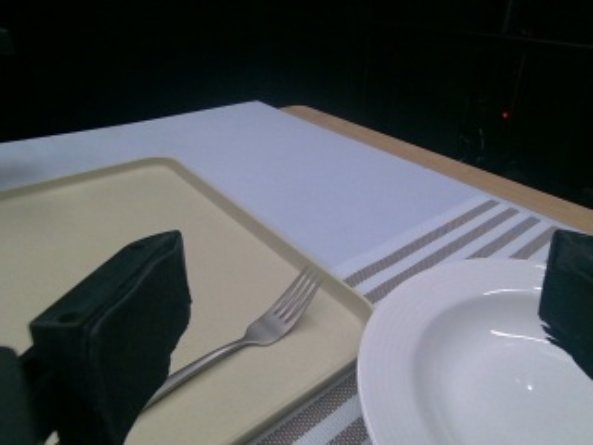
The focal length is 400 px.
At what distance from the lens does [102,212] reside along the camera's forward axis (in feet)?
1.345

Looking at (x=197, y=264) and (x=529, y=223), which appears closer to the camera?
(x=197, y=264)

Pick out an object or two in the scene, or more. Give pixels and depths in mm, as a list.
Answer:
- plate (480,369): 227 mm
- fork (260,329): 267 mm

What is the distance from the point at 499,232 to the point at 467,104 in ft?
5.093

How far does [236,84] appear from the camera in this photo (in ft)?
2.845

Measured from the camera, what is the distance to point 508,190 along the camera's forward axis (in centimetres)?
46.7

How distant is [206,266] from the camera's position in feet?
1.082

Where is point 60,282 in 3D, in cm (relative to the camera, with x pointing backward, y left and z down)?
(-31.2, 17.6, 4.5)

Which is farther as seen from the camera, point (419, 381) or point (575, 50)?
point (575, 50)

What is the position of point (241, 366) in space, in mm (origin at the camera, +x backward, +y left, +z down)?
(-242, 32, 86)

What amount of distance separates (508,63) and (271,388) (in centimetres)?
184.0

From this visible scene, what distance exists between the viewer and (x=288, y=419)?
0.210m

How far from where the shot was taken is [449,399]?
21.0 centimetres

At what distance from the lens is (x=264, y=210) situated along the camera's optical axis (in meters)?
0.414

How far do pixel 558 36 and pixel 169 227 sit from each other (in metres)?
1.603

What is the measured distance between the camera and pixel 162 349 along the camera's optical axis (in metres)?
0.078

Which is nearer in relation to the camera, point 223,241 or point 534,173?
point 223,241

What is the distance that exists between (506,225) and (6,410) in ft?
1.330
